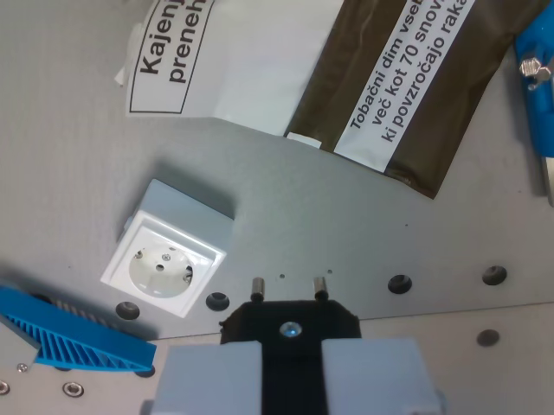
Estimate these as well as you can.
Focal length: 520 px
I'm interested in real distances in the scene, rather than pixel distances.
Distance (the spot at (475, 309), the spot at (60, 294))	315 millimeters.
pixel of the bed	Bed not visible.
the spot at (253, 206) z-depth	368 millimeters.
the white socket at (164, 258) to the spot at (507, 110) dist	237 millimeters.
the grey metal plate at (346, 225)-the spot at (28, 55) closer to camera	The spot at (28, 55).
